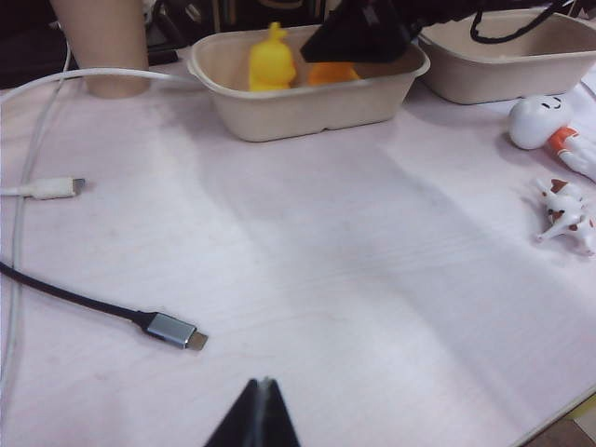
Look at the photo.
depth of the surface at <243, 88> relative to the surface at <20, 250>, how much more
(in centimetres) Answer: Around 12.8 cm
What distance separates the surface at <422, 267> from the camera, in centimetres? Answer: Around 24.6 cm
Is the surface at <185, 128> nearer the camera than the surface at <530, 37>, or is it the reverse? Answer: The surface at <185, 128>
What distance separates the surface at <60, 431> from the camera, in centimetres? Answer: Around 17.2 cm
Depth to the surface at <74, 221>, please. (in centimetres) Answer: Around 25.7 cm
